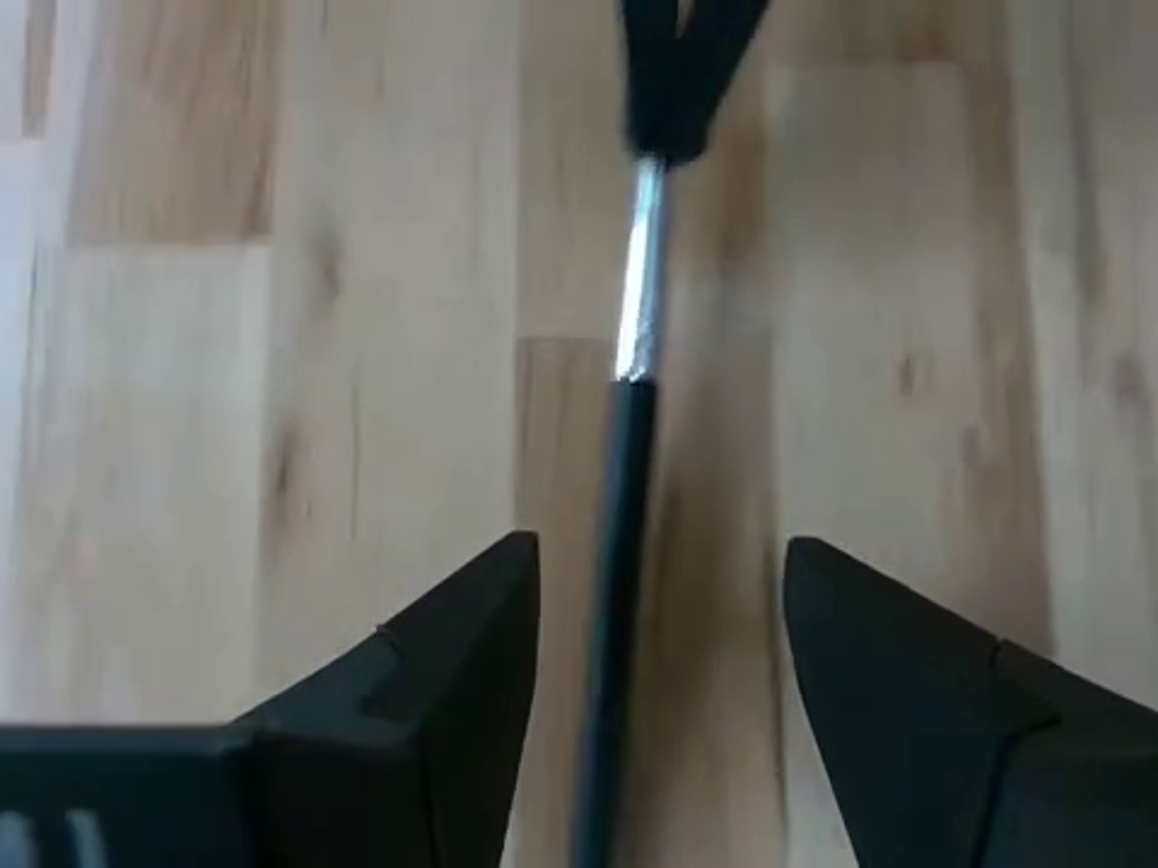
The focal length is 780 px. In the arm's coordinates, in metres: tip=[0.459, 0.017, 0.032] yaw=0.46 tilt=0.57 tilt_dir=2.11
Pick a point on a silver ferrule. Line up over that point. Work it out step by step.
Silver ferrule: at (640, 329)
Where the gripper would land: (674, 582)
Gap right in the image ≈ -0.005 m
Gap up in the image ≈ 0.042 m
Image right, in the arm's axes = (cos(yaw), sin(yaw)) = (cos(0.46), sin(0.46)) = (0.896, 0.444)
Image up, in the arm's axes = (-sin(yaw), cos(yaw)) = (-0.444, 0.896)
Move = gap right × image right + gap up × image up = -0.005 × (0.896, 0.444) + 0.042 × (-0.444, 0.896) = (-0.023, 0.035) m
New position = tip + move = (0.459, 0.017) + (-0.023, 0.035) = (0.436, 0.052) m
Distance to move = √((-0.023)² + 0.035²) = 0.042 m
Lined up before moving (within 0.02 m)? 0.042 ≥ 0.02, so no
